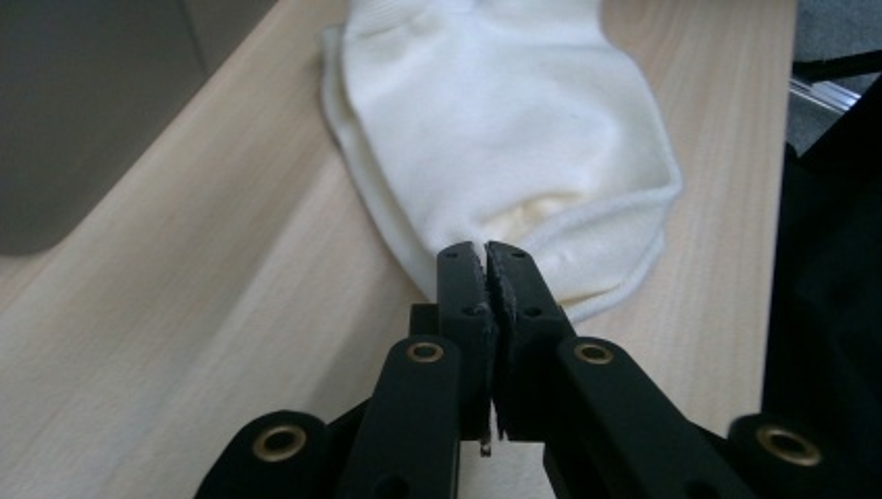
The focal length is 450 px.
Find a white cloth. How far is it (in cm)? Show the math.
Location: (491, 113)
Endpoints: (346, 160), (672, 160)
Size in the image = 672 - 346 = 326 px
Real size ~ 10.0 cm
Distance from the camera = focal length * real size / size in the image = 450 * 10.0 / 326 = 13.8 cm
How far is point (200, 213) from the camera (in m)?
0.123
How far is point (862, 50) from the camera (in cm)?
128.4
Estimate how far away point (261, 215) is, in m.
0.126
